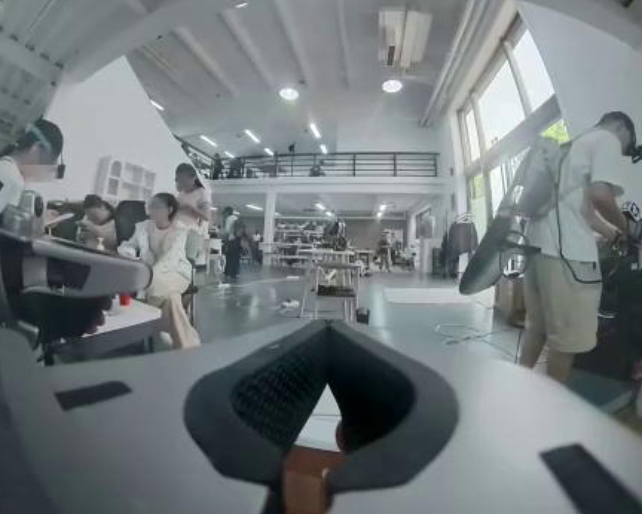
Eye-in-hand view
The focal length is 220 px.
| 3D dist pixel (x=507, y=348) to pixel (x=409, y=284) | 269 centimetres |
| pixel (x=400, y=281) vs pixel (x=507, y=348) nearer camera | Pixel (x=507, y=348) |
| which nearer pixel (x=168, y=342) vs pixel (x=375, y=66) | Pixel (x=168, y=342) |
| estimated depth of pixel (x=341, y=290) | 197 centimetres |
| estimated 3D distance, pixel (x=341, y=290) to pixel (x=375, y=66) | 562 centimetres |
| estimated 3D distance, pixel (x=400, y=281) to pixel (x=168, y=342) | 413 centimetres |
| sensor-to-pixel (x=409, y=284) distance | 423 centimetres |
